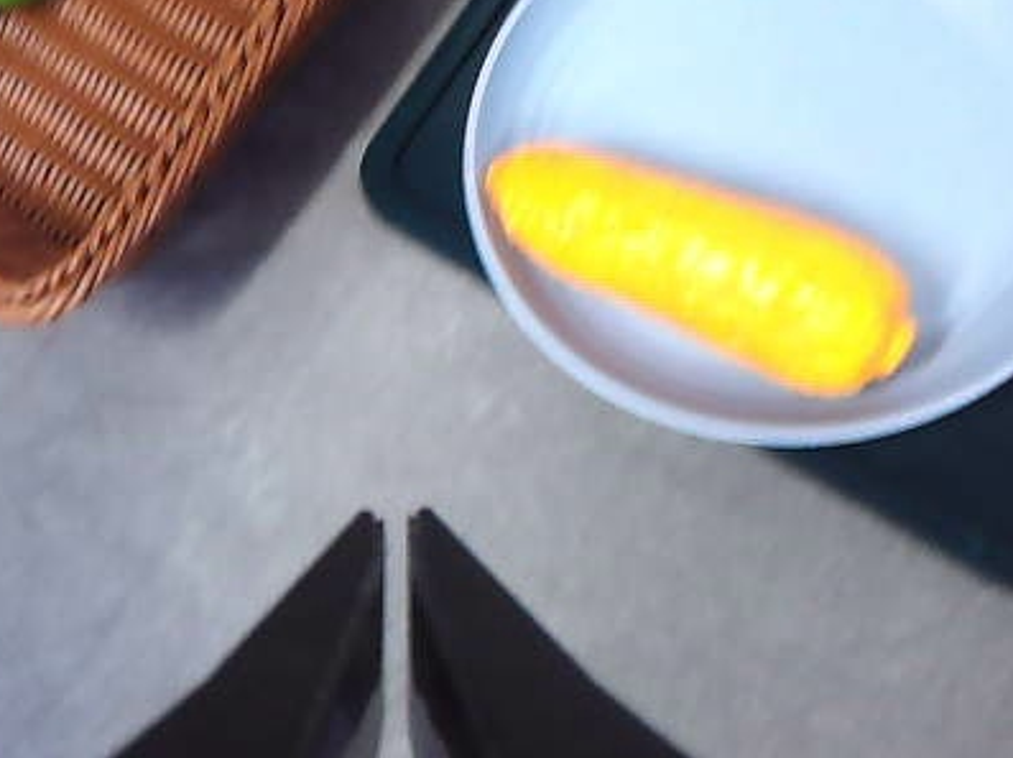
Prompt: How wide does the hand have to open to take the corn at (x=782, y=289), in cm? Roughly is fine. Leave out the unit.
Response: 4

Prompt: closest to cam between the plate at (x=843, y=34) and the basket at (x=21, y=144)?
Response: plate

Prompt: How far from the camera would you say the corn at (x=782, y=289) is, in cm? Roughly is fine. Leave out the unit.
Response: 33

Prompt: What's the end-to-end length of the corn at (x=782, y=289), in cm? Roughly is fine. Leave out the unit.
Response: 13

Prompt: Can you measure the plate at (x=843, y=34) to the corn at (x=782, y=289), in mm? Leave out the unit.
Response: 113

